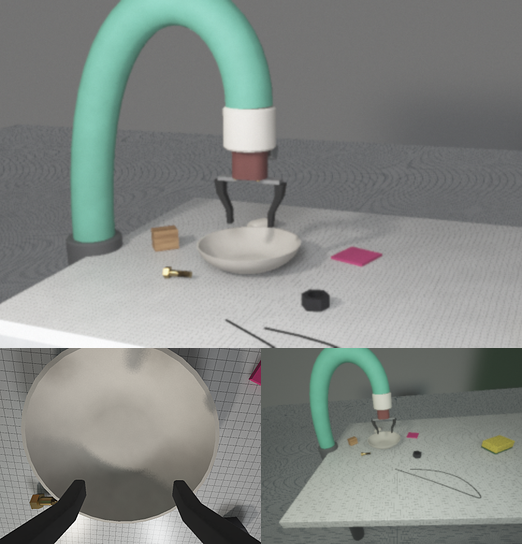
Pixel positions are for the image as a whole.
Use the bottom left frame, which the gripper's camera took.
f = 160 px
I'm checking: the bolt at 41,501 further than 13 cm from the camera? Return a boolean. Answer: True
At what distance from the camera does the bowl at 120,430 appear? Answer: 15.2 cm.
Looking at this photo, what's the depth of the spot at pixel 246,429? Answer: 15.4 cm.
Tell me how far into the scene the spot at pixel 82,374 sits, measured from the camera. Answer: 12.1 cm.
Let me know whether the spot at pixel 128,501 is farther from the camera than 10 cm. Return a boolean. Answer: True
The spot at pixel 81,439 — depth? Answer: 15.6 cm.
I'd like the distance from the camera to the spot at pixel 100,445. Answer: 15.8 cm.
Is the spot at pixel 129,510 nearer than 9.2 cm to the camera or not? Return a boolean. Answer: False
